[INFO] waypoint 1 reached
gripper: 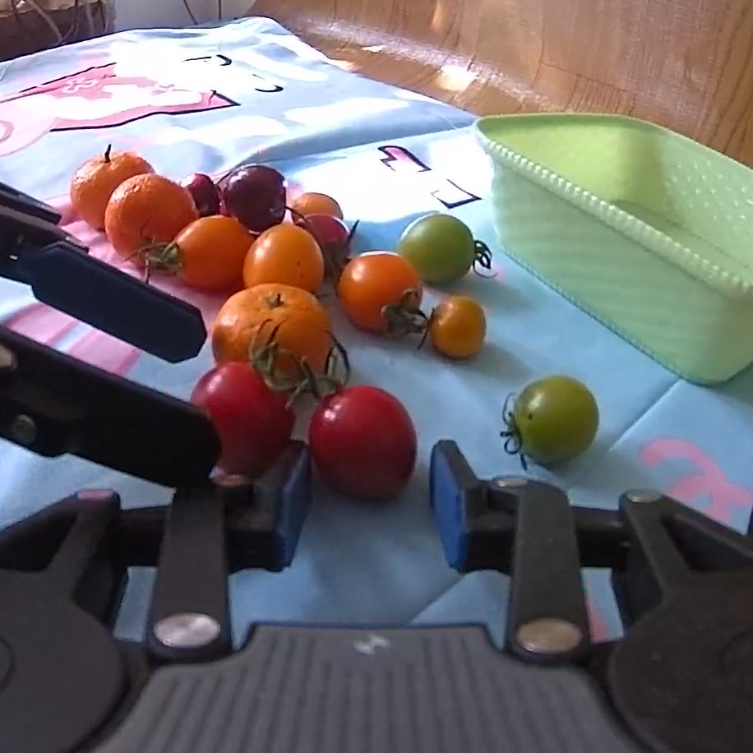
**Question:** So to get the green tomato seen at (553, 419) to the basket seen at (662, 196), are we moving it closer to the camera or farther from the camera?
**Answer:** farther

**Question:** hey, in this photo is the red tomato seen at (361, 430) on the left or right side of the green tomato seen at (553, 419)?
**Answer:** left

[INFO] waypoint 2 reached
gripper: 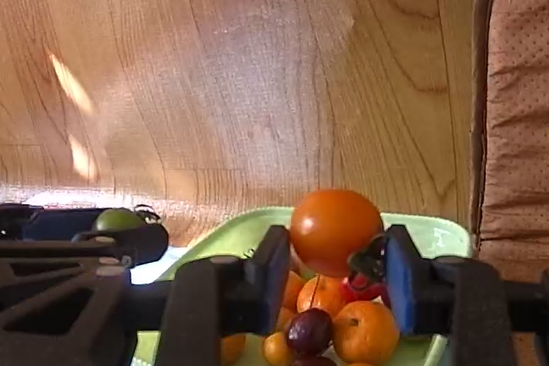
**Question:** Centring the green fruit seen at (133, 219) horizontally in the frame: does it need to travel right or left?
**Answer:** right

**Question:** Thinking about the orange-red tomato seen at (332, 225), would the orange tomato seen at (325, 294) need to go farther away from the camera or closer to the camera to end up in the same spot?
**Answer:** closer

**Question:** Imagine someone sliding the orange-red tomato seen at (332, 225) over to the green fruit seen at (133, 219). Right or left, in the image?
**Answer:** left

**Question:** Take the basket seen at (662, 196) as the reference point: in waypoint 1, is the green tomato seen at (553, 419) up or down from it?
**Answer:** down

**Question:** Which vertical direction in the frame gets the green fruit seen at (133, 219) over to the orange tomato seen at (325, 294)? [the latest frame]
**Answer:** down

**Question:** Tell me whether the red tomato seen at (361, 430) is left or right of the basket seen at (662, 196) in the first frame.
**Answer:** left

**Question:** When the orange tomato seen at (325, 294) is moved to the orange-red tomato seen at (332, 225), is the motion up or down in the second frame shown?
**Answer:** up

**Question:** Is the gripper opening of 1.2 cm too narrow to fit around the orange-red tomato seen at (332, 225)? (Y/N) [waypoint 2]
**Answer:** Y

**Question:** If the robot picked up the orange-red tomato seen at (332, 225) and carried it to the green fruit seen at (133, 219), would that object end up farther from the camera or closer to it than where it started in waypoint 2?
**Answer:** farther

